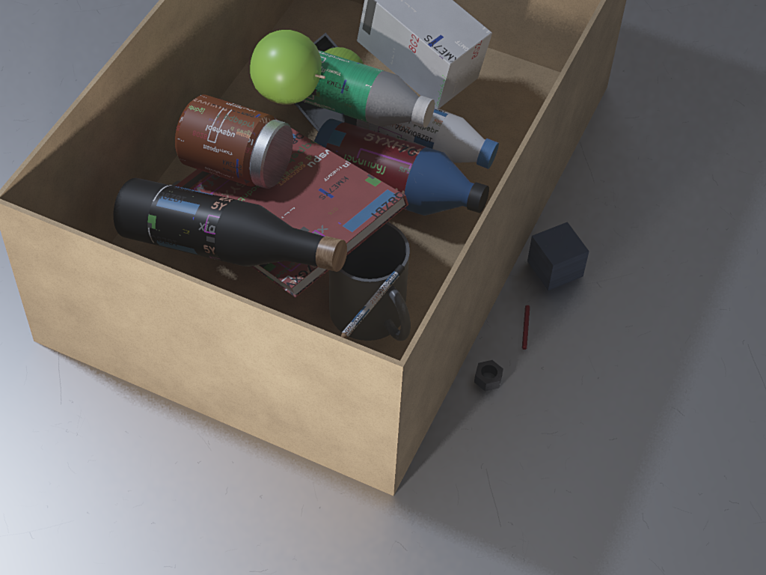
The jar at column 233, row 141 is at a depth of 4 ft.
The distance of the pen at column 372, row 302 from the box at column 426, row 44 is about 1 ft.
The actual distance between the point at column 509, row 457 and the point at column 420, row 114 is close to 1 ft.
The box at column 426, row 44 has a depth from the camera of 5 ft.
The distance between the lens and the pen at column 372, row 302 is 4 ft.
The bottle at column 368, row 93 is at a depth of 5 ft.
